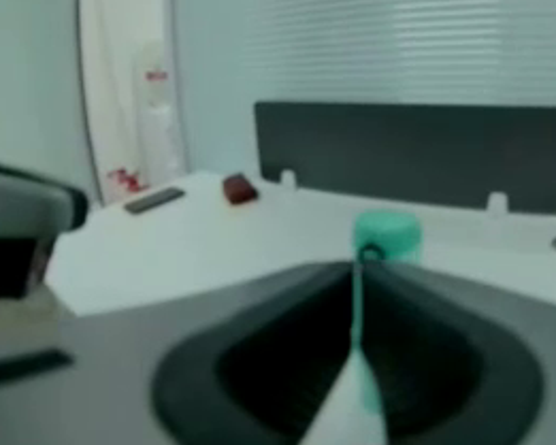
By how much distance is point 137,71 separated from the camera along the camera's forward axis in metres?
2.076

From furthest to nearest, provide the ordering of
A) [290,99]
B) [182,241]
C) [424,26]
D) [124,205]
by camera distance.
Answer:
[124,205]
[290,99]
[182,241]
[424,26]

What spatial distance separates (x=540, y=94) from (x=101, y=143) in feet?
7.663

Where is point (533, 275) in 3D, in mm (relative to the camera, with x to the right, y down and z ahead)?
(402, 117, 442)

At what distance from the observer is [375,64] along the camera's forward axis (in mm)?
639

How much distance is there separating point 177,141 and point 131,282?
667mm

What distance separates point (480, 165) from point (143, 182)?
2292 mm

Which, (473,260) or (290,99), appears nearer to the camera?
(473,260)

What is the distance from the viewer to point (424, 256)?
1.831 ft

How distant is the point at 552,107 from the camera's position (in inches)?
17.37

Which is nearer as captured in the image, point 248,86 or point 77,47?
point 248,86

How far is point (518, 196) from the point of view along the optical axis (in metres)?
0.564

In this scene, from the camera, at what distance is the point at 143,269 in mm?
648

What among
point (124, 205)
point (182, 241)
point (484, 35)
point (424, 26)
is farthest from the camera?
point (124, 205)

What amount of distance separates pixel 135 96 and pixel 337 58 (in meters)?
1.935

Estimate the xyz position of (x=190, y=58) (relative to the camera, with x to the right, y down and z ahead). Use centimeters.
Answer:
(-31.3, -51.9, 97.9)

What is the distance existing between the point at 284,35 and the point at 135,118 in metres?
1.799

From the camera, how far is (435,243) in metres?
0.581

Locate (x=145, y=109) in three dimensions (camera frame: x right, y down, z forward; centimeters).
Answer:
(-95.1, -73.0, 215.3)

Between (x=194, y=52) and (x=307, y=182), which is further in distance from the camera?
(x=194, y=52)

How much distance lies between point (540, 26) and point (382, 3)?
0.350 meters

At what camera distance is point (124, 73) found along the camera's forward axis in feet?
6.629

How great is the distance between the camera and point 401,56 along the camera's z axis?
0.596 meters
